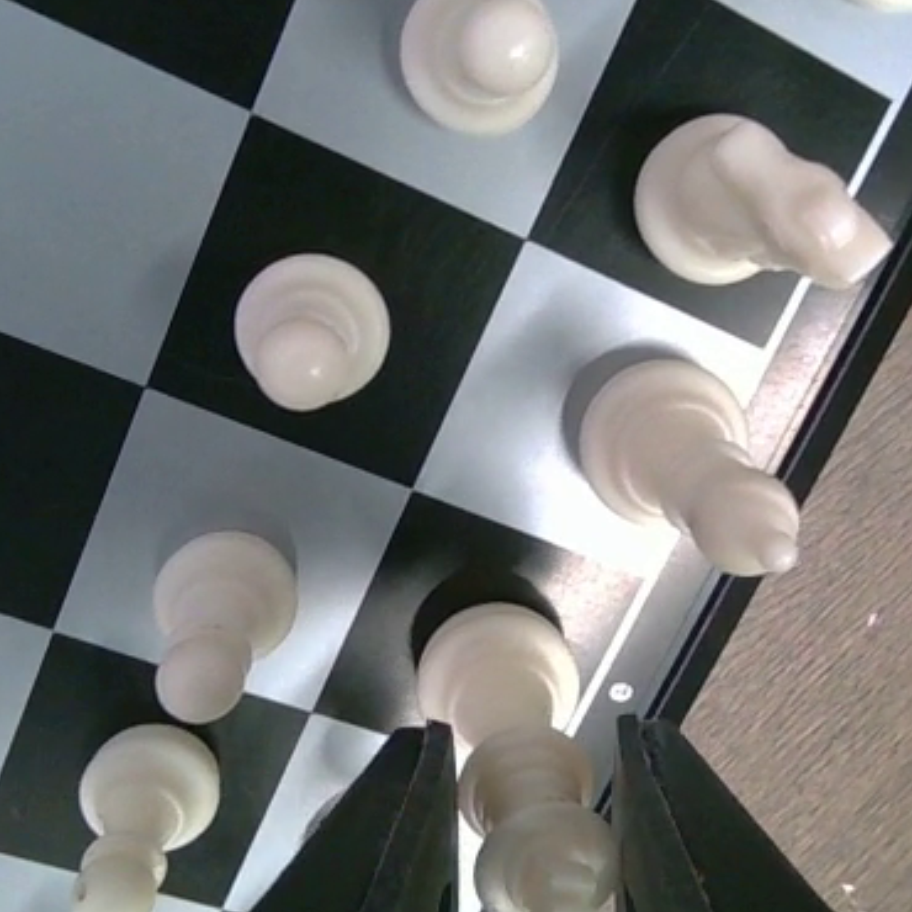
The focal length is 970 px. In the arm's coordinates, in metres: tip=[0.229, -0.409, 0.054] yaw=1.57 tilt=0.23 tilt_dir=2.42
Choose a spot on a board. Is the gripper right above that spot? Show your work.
Board: pixel (65, 80)
Going straight down, the gripper lands at: (538, 779)
Error right in the picture ≈ -0.043 m
Error up in the picture ≈ 0.067 m
Picture right, in the arm's axes = (cos(yaw), sin(yaw)) = (cos(1.57), sin(1.57)) = (0.001, 1.000)
Picture up, in the arm's axes = (-sin(yaw), cos(yaw)) = (-1.000, 0.001)
Move = error right · picture right + error up · picture up = -0.043 · (0.001, 1.000) + 0.067 · (-1.000, 0.001) = (-0.067, -0.043) m
Goal = tip + move = (0.229, -0.409) + (-0.067, -0.043) = (0.162, -0.452) m
Length of the move = √((-0.067)² + (-0.043)²) = 0.080 m
Lined up (within 0.02 m)? 0.080 ≥ 0.02, so no
